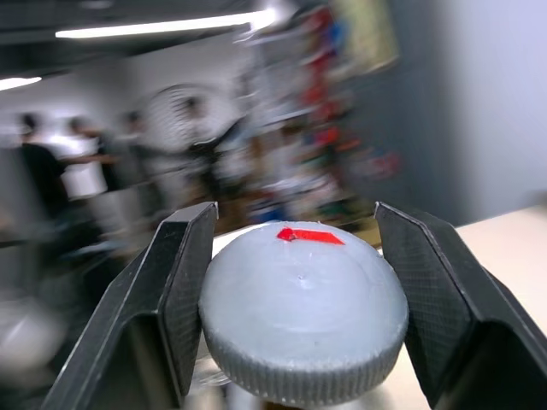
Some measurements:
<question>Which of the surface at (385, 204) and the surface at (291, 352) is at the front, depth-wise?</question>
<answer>The surface at (291, 352) is in front.</answer>
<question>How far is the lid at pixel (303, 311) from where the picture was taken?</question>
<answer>It's about 6.8 cm away.</answer>
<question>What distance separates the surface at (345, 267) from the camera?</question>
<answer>Its depth is about 7.8 cm.</answer>
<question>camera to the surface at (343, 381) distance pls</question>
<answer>6.0 cm from the camera.</answer>
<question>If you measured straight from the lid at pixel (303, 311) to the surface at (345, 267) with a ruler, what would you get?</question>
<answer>I get 1.7 cm.</answer>
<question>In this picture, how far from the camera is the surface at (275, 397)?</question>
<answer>The depth is 6.2 cm.</answer>
